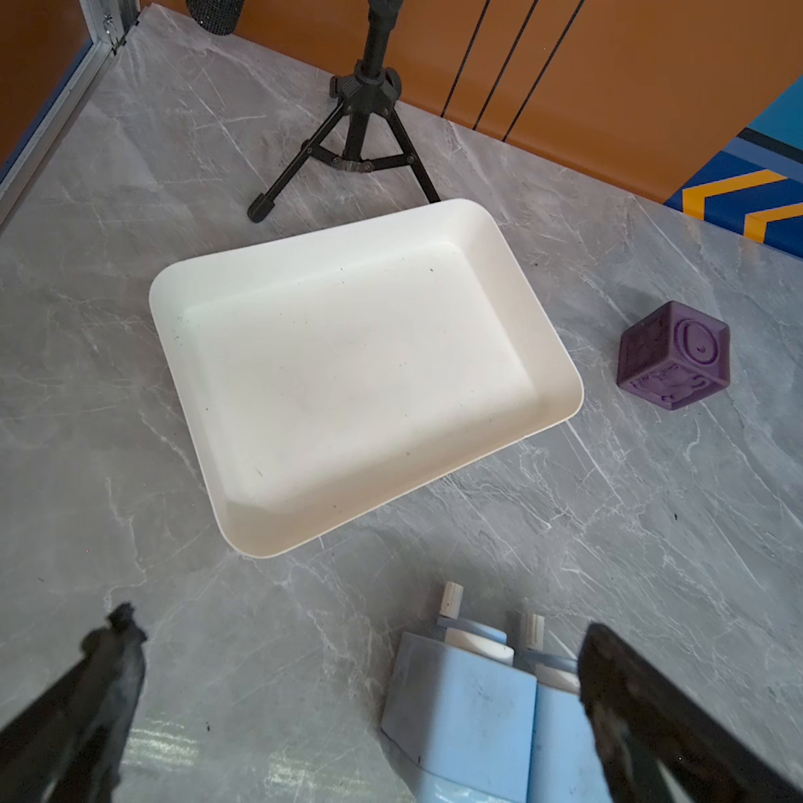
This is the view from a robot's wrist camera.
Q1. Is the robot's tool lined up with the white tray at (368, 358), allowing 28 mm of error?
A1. no

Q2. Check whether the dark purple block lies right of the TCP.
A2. yes

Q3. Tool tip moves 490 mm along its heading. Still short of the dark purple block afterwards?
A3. no

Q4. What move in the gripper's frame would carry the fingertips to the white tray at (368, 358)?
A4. right 1 mm, then down 45 mm, then forward 260 mm

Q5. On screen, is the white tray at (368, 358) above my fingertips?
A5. yes

